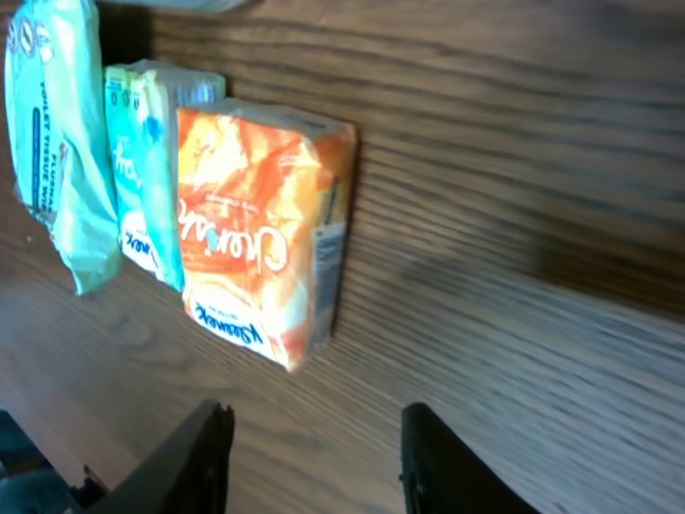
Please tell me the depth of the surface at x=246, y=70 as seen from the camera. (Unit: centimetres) 15.1 cm
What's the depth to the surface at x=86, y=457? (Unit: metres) 0.374 m
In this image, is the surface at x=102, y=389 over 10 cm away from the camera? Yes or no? Yes
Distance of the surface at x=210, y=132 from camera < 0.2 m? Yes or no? Yes
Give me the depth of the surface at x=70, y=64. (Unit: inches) 6.0 in
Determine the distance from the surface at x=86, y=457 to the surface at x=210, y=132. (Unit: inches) 14.2 in
